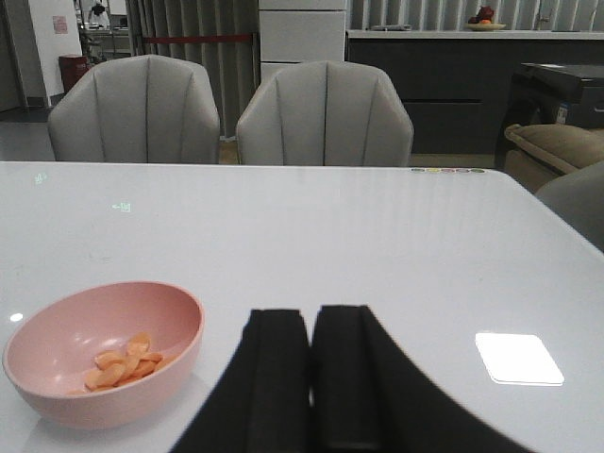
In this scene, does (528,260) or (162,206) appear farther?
(162,206)

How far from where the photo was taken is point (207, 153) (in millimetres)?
1299

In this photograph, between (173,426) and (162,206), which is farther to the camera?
(162,206)

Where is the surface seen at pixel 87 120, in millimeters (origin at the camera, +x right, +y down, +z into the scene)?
(-605, -273, 1340)

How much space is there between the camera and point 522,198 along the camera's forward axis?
0.761 meters

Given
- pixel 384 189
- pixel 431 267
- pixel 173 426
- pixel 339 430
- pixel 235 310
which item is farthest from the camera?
pixel 384 189

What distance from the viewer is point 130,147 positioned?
4.599 ft

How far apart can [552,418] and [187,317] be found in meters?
0.290

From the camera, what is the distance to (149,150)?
4.646ft

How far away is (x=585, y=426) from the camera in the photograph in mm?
337

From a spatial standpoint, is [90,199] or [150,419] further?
[90,199]

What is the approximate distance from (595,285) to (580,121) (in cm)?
132.8

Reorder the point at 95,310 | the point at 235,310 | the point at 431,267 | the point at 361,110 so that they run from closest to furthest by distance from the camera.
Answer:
the point at 95,310 → the point at 235,310 → the point at 431,267 → the point at 361,110

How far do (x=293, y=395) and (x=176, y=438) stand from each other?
282 mm

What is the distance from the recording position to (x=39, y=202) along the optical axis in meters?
0.740

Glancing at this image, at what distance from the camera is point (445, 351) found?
0.411 meters

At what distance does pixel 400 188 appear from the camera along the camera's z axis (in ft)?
2.649

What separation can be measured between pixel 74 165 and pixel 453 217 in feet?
2.362

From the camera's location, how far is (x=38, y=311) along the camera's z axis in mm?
360

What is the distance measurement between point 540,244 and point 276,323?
23.36 inches

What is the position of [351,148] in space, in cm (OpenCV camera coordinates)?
(14.9, -19.1, 131.8)

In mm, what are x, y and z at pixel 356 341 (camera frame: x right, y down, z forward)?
(13, 28, 103)

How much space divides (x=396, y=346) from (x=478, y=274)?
481mm
